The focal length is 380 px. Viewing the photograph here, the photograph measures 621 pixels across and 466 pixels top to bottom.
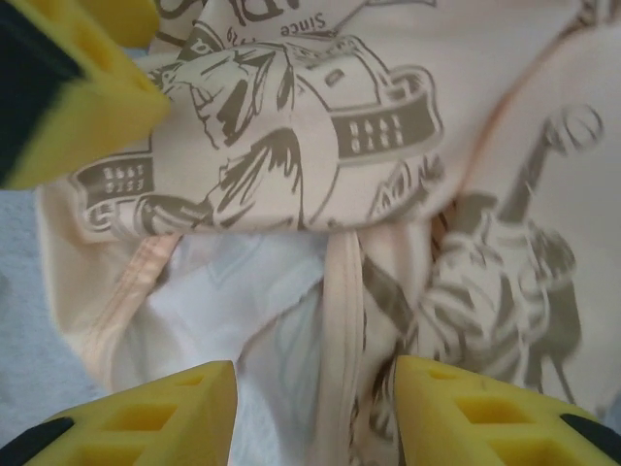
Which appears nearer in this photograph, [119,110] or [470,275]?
[119,110]

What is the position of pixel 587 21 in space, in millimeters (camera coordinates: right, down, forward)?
(90, -69, 122)

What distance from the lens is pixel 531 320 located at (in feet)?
0.350

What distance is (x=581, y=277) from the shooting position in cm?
11.0

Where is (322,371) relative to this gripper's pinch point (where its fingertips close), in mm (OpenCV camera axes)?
(2, 8, 27)

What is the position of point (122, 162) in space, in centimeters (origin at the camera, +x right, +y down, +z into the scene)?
(-6.7, -2.5, 13.3)

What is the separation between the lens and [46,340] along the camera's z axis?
17.6 cm

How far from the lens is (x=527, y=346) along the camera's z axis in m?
0.106

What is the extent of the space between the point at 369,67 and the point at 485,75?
0.037m

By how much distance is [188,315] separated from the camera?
139 millimetres

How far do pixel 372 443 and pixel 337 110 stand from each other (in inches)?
4.20

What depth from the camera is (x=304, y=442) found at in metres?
0.126

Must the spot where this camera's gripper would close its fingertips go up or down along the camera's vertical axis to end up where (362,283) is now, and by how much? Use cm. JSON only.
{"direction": "up", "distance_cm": 1.9}

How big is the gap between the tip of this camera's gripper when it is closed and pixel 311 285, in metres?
0.036

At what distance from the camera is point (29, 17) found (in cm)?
6.4

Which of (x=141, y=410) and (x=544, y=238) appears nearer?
(x=141, y=410)

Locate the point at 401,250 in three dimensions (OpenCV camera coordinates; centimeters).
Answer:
(2.9, 0.6, 12.2)

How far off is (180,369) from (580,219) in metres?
0.142

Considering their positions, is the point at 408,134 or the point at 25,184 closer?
the point at 25,184

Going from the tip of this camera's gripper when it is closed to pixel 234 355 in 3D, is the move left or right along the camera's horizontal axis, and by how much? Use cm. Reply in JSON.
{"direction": "left", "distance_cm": 2.8}

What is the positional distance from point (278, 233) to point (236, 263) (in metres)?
0.019

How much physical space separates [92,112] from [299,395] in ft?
0.326

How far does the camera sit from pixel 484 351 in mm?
106

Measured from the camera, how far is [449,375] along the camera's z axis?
80 millimetres

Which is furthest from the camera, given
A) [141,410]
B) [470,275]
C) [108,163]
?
[108,163]

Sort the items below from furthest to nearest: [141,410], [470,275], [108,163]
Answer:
[108,163], [470,275], [141,410]

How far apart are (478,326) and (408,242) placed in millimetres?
32
